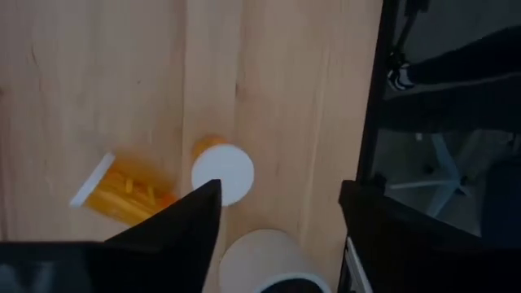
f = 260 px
**From the tips of the fingers, how far is it to the upright orange bottle at (221,171)? Tell me briefly.**
The separation between the fingertips and the upright orange bottle at (221,171) measures 8.5 centimetres.

